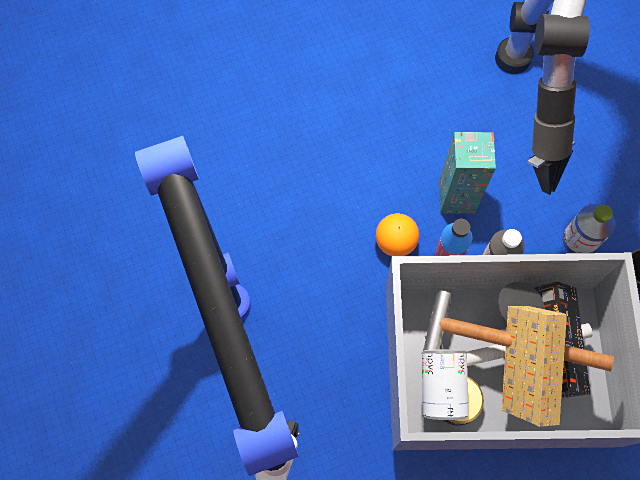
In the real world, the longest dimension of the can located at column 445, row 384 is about 0.4 feet.
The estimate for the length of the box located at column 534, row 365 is 0.6 feet.
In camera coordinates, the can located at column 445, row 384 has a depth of 3.9 feet.
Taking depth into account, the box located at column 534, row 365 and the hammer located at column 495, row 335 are 0.3 feet apart.
